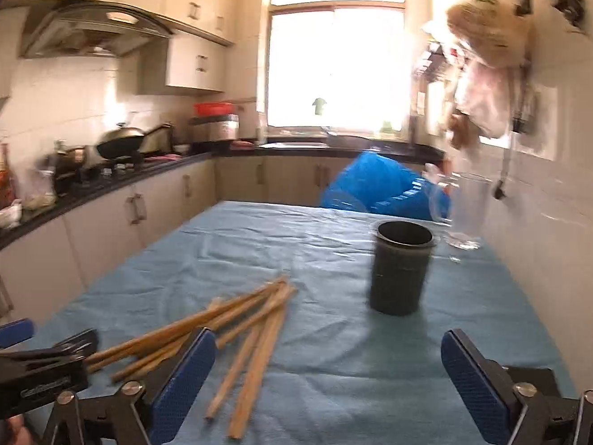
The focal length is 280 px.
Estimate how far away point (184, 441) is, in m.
0.160
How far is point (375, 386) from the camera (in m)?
0.236
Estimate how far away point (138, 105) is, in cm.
136.2
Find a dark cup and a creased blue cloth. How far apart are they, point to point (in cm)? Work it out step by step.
Dark cup: at (389, 277), depth ≈ 31.6 cm
Creased blue cloth: at (361, 429), depth ≈ 19.3 cm
Gap in the image plane ≈ 12.5 cm
Depth gap = 31.6 − 19.3 = 12.3 cm
Total distance = √(gap in the image plane² + depth gap²) = √(12.5² + 12.3²) = 17.5 cm
